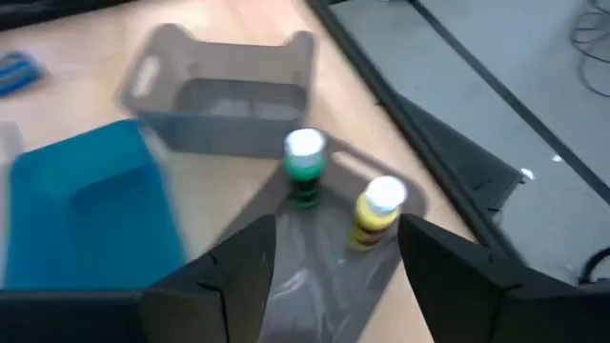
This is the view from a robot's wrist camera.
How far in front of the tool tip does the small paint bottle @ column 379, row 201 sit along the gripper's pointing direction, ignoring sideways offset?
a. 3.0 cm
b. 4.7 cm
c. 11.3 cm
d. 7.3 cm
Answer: c
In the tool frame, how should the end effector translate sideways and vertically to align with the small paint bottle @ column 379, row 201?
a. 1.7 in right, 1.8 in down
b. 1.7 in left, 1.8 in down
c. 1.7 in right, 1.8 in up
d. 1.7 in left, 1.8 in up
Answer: a
